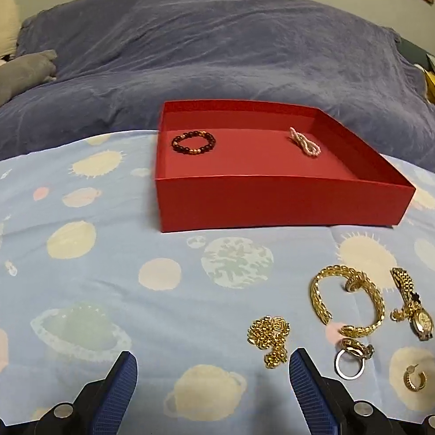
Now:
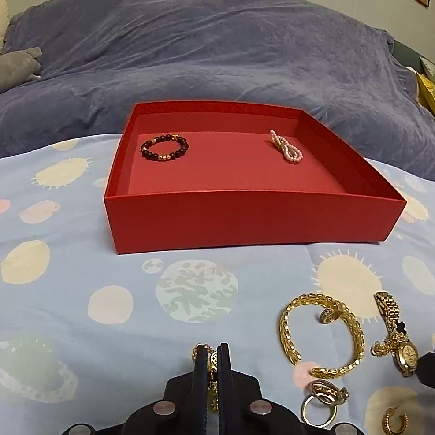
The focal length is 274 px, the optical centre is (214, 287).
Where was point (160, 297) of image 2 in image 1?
[205, 267]
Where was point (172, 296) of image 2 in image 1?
[217, 266]
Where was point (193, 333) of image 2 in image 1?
[236, 297]
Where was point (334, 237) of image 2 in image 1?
[353, 220]
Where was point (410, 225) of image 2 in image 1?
[420, 213]
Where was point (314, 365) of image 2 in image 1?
[343, 324]
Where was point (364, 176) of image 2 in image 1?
[379, 169]
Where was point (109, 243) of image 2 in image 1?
[154, 223]
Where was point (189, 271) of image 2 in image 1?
[230, 246]
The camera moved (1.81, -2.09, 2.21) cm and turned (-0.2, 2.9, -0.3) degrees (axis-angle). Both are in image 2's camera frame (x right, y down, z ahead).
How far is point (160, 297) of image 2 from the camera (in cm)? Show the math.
Same point in image 1: (205, 267)
Lens distortion: small
With the camera's turn undone = (205, 267) rotated by (0.2, -2.9, 0.3) degrees = (191, 266)
Parallax in x = 191 - 160 = 31 px
Pixels from centre = 191 - 214 = -23 px
Depth = (focal length × move right - pixels from centre × move ahead) / parallax = (274 × 1.81 - (-23) × 2.21) / 31 = (495.94 - (-50.83)) / 31 = 546.77 / 31 = 17.6 cm
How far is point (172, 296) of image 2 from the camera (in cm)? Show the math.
Same point in image 1: (217, 266)
Lens distortion: small
With the camera's turn undone = (217, 266) rotated by (0.2, -2.9, 0.3) degrees = (203, 265)
Parallax in x = 203 - 172 = 31 px
Pixels from centre = 203 - 214 = -11 px
Depth = (focal length × move right - pixels from centre × move ahead) / parallax = (274 × 1.81 - (-11) × 2.21) / 31 = (495.94 - (-24.31)) / 31 = 520.25 / 31 = 16.8 cm
